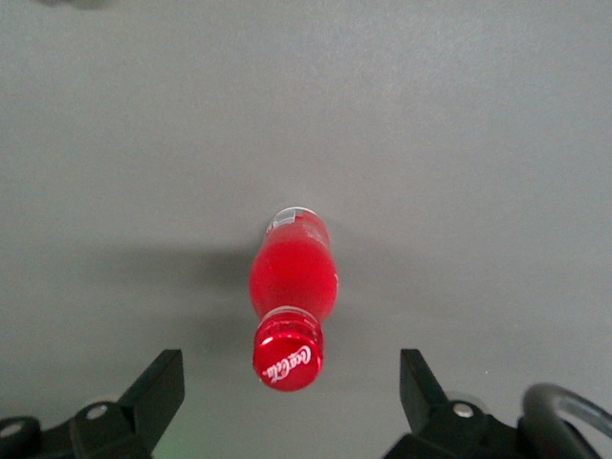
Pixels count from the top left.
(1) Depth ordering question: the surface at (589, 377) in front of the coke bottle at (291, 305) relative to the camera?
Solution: no
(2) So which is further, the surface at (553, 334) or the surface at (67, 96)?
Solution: surface at (553, 334)
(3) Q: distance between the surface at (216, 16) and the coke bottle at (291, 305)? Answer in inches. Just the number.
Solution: 9.2
